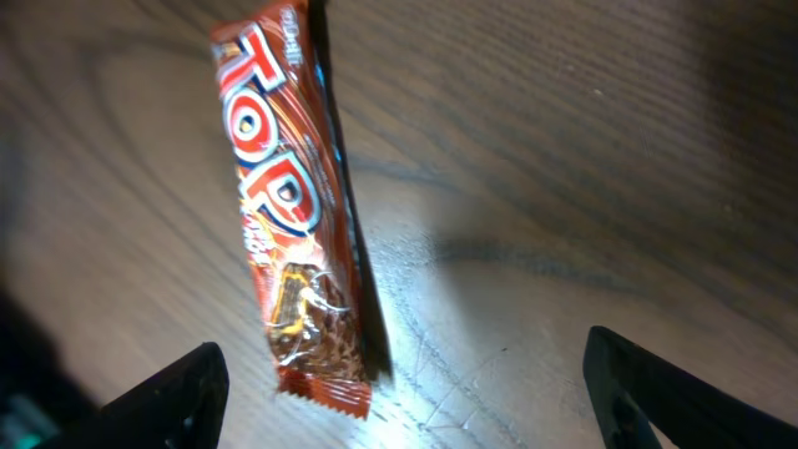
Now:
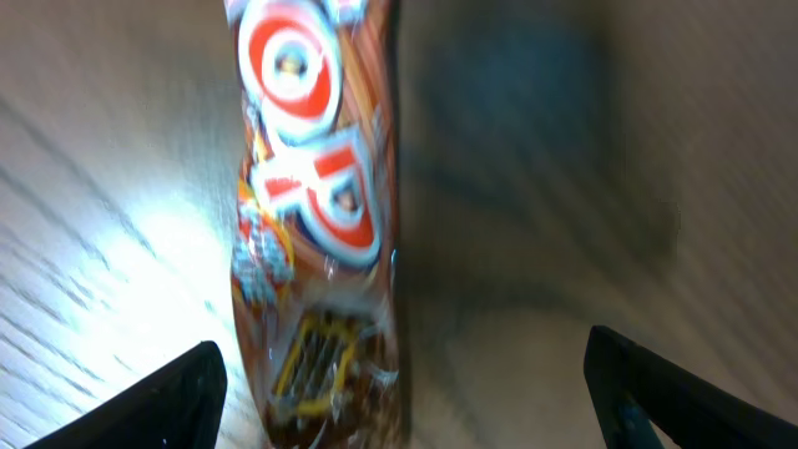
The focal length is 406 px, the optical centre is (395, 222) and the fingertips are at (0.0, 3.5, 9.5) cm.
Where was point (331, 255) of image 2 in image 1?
[287, 229]
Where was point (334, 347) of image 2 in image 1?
[298, 289]
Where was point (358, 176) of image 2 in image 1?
[295, 177]
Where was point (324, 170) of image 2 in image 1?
[267, 180]
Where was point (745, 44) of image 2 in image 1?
out of view
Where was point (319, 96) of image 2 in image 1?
[264, 135]
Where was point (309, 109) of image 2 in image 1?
[260, 143]
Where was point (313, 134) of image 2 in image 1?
[264, 157]
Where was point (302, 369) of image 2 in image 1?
[285, 304]
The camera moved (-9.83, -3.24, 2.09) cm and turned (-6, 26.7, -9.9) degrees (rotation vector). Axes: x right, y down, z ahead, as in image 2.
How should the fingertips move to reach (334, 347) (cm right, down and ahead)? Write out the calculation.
Same point in image 1: (298, 289)
Lens distortion: small
With the camera's turn undone = (298, 289) rotated by (6, -26.7, 9.9) degrees = (46, 216)
Parallax in x = 46 - 334 = -288 px
Pixels from centre = 46 - 395 = -349 px
Depth = (focal length * move right - pixels from centre * move ahead) / parallax = (406 * (-9.83) - (-349) * 2.09) / (-288) = (-3990.98 - (-729.41)) / (-288) = -3261.57 / (-288) = 11.3 cm
Right of the camera = (x - centre x) * depth / focal length = (334 - 395) * 11.3 / 406 = -1.7 cm
Down from the camera = (y - centre y) * depth / focal length = (347 - 222) * 11.3 / 406 = 3.5 cm
Offset = (right, down, depth) - fingertips = (-1.7, 3.5, 11.3) - (0.0, 3.5, 9.5) = (-1.7, 0.0, 1.8) cm
Would closing now pinch that exact spot? no
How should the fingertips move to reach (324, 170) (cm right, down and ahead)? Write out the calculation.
Same point in image 1: (267, 180)
Lens distortion: small
With the camera's turn undone = (267, 180) rotated by (6, -26.7, 9.9) degrees = (13, 65)
Parallax in x = 13 - 324 = -311 px
Pixels from centre = 13 - 395 = -382 px
Depth = (focal length * move right - pixels from centre * move ahead) / parallax = (406 * (-9.83) - (-382) * 2.09) / (-311) = (-3990.98 - (-798.38)) / (-311) = -3192.6 / (-311) = 10.3 cm
Right of the camera = (x - centre x) * depth / focal length = (324 - 395) * 10.3 / 406 = -1.8 cm
Down from the camera = (y - centre y) * depth / focal length = (170 - 222) * 10.3 / 406 = -1.3 cm
Offset = (right, down, depth) - fingertips = (-1.8, -1.3, 10.3) - (0.0, 3.5, 9.5) = (-1.8, -4.8, 0.8) cm
Would closing now pinch that exact spot? no
